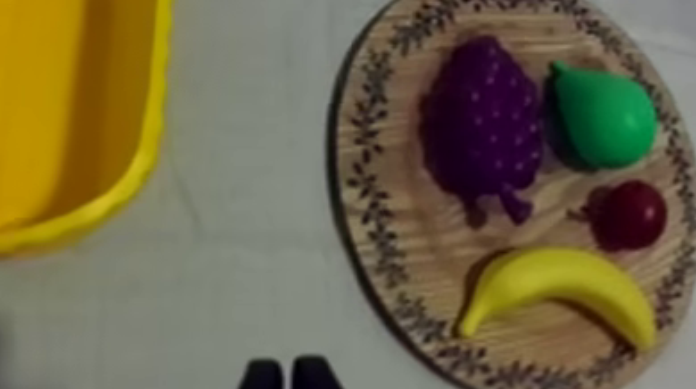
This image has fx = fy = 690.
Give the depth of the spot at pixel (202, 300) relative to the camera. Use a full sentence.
In this image, the depth of the spot at pixel (202, 300) is roughly 401 millimetres.
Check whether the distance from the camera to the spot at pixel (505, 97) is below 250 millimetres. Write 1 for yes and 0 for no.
0
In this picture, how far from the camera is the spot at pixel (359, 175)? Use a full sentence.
Measured from the camera, the spot at pixel (359, 175) is 446 millimetres away.
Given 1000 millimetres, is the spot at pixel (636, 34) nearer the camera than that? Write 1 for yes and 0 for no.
1
